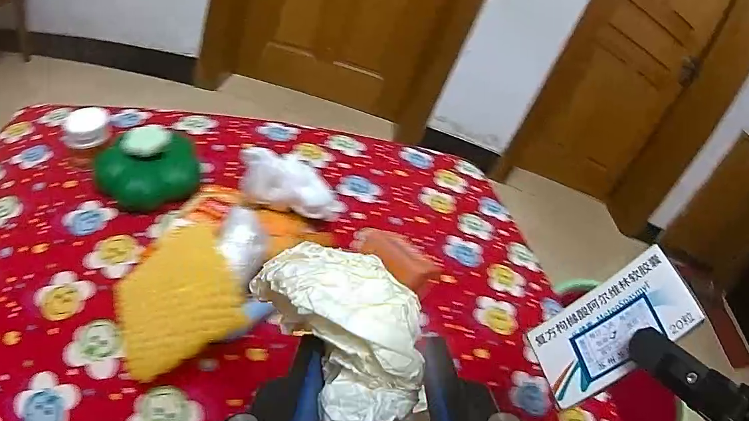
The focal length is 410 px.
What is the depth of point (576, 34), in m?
1.290
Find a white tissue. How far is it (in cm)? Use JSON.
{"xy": [285, 182], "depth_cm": 29.6}
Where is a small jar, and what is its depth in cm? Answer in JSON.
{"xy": [86, 128], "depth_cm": 25.9}
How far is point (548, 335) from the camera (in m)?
0.198
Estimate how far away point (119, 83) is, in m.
1.349
